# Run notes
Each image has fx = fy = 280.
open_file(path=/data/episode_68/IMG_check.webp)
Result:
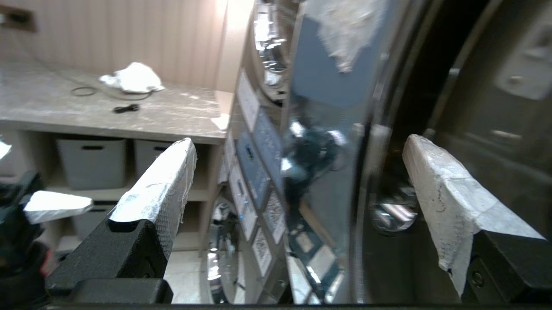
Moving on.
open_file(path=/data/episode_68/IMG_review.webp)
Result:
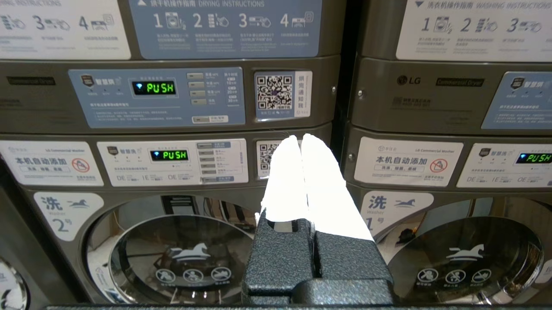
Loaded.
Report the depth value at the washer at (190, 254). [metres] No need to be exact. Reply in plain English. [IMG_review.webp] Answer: Roughly 0.7 m.
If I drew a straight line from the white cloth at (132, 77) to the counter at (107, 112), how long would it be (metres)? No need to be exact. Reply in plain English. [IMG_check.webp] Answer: Straight line: 0.3 m.
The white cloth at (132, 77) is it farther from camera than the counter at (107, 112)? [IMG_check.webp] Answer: Yes.
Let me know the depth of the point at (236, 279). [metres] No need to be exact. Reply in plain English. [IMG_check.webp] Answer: About 1.0 m from the camera.
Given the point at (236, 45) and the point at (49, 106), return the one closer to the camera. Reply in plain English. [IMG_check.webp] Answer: the point at (49, 106)
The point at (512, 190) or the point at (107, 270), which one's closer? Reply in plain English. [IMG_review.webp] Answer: The point at (512, 190) is nearer the lens.
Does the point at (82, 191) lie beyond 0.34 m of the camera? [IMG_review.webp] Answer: Yes.
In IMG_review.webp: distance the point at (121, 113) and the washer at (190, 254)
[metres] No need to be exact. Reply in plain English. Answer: My estimate is 0.4 m.
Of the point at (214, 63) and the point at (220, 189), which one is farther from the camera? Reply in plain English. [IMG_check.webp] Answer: The point at (214, 63) is deeper.
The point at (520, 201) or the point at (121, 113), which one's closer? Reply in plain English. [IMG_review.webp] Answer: Looks like the point at (121, 113).
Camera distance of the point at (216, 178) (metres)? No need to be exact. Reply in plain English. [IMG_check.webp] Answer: I'd say 1.3 m.
